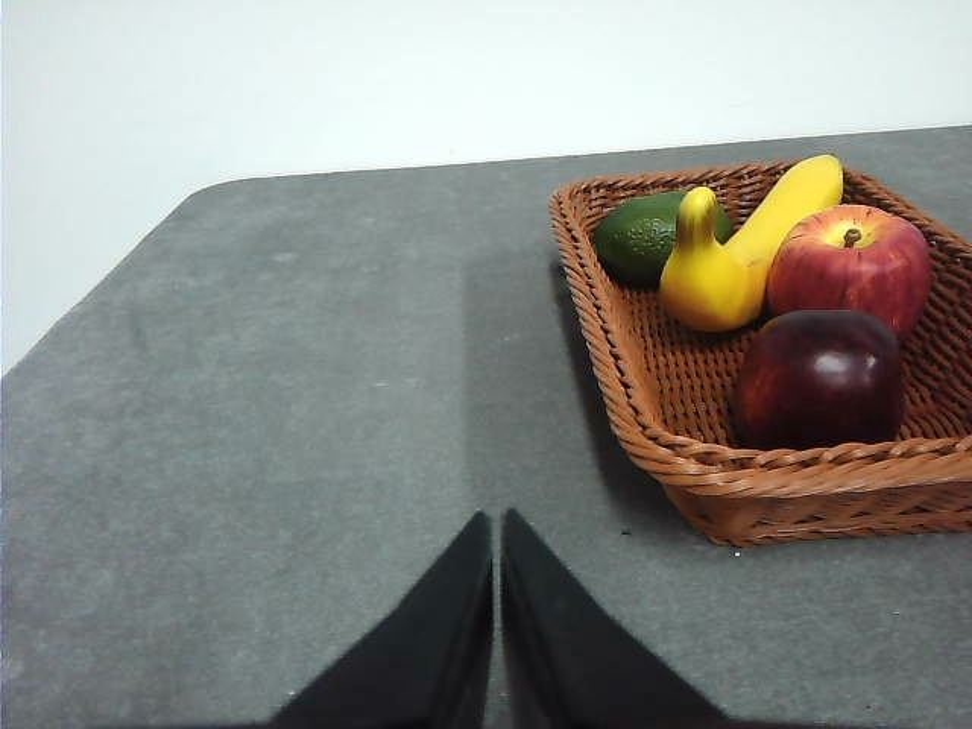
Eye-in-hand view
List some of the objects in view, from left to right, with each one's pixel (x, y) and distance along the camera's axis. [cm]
1. green avocado: [635, 240]; 40.5 cm
2. brown wicker basket: [667, 386]; 34.0 cm
3. yellow banana: [706, 284]; 32.2 cm
4. dark red apple: [808, 378]; 25.4 cm
5. red apple: [874, 260]; 30.5 cm

